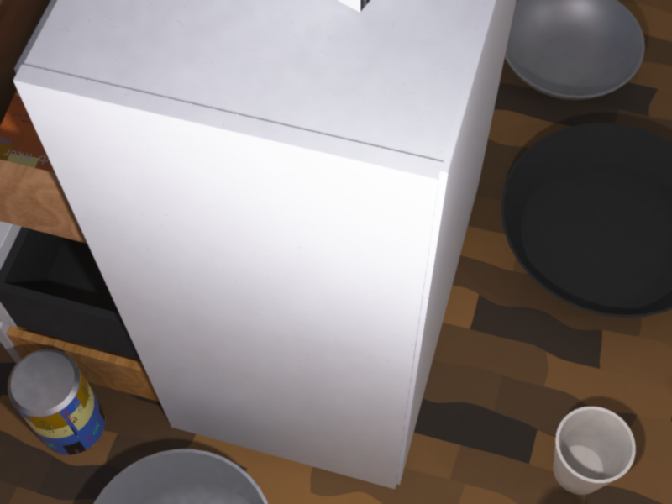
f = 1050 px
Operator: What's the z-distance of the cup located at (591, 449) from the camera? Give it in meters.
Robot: The cup located at (591, 449) has a depth from the camera of 1.044 m.
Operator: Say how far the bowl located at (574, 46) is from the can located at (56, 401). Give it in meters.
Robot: The can located at (56, 401) lies at a distance from the bowl located at (574, 46) of about 0.745 m.
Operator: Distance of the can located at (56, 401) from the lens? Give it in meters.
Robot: The camera is separated from the can located at (56, 401) by 0.950 m.
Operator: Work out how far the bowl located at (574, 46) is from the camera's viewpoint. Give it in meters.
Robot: The estimated depth of the bowl located at (574, 46) from the camera is 1.283 m.
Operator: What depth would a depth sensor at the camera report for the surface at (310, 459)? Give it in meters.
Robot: The surface at (310, 459) appears at a camera distance of 1.026 m.
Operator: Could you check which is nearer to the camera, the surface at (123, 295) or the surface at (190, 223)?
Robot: In this photo, of the surface at (123, 295) and the surface at (190, 223), the one closer to the camera is the surface at (190, 223).
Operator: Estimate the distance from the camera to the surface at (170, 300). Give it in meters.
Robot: In camera coordinates, the surface at (170, 300) has a depth of 0.770 m.
